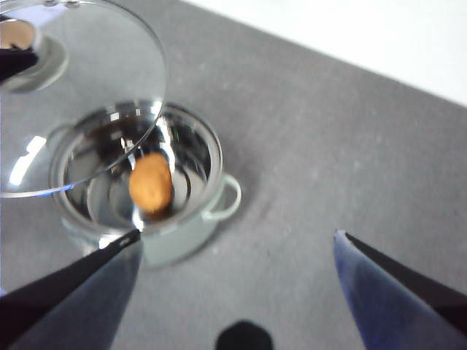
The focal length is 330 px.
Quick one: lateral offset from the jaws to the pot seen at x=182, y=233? Left 7.4 cm.
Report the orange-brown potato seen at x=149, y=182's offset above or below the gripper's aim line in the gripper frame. Down 11.1 cm.
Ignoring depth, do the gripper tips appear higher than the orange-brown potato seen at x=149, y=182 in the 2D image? No.
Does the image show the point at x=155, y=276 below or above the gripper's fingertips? Below.
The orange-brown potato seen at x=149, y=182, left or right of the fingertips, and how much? Left 12.8 cm.
